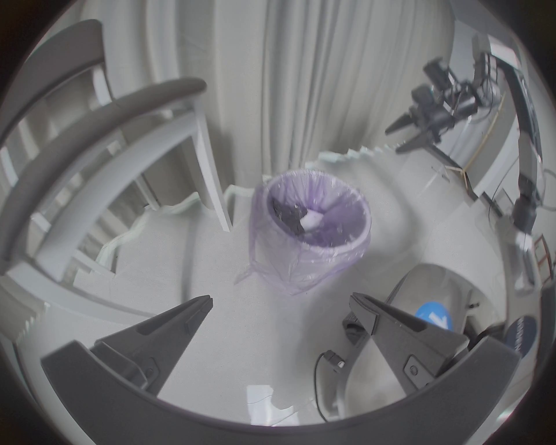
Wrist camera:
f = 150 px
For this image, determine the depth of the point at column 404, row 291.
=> 18.0 centimeters
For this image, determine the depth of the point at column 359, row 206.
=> 30.0 centimeters
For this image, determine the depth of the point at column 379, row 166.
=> 89.1 centimeters
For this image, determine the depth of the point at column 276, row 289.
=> 40.4 centimeters
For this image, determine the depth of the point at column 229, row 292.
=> 39.0 centimeters
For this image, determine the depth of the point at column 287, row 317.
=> 35.7 centimeters
